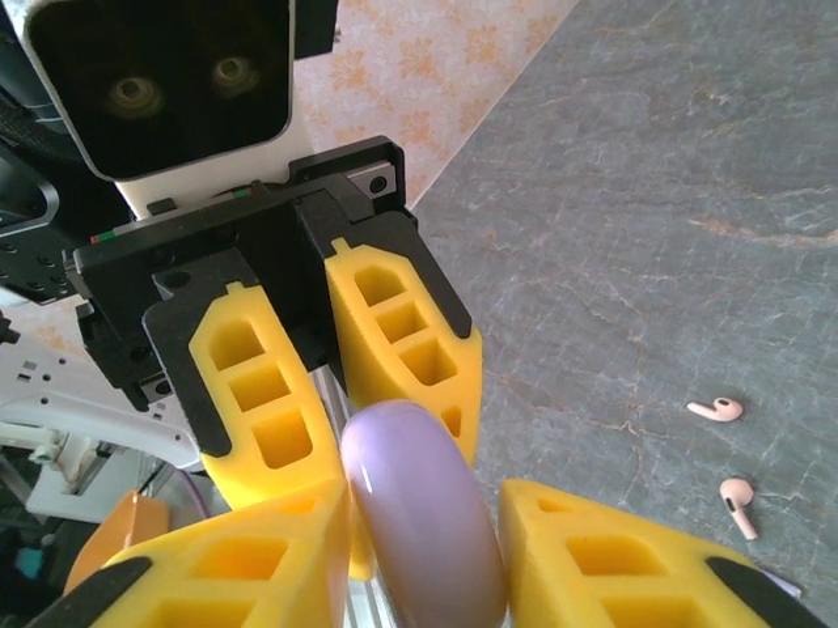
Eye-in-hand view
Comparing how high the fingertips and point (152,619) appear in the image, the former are higher.
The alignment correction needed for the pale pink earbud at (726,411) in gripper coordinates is 18.7 cm to the right and 12.2 cm down.
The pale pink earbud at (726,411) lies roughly 29.2 cm from the fingertips.
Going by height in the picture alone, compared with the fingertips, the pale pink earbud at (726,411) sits higher.
